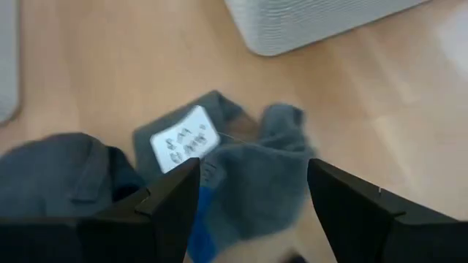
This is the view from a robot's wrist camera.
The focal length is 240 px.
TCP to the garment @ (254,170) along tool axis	66mm.
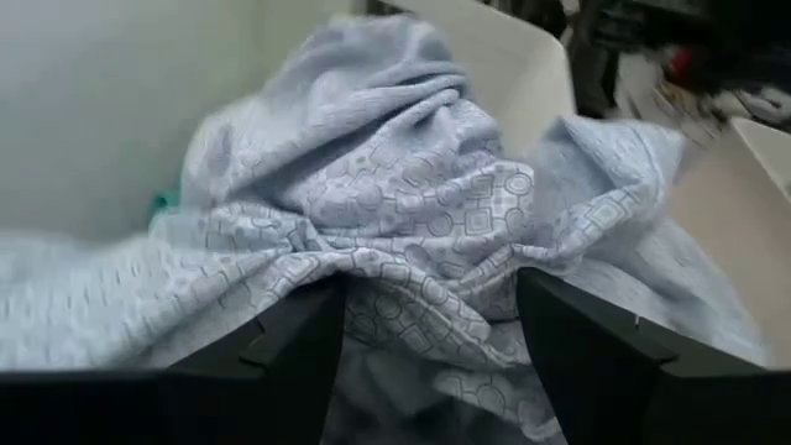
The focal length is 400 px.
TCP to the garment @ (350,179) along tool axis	10mm.
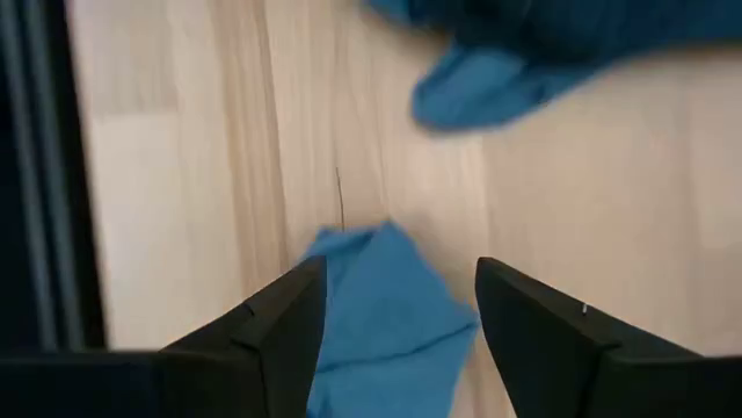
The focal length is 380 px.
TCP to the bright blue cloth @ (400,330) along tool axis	41mm.
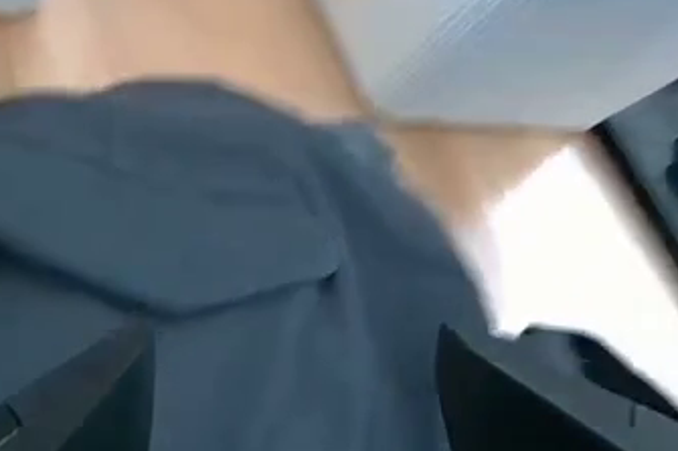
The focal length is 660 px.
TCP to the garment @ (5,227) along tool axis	80mm.
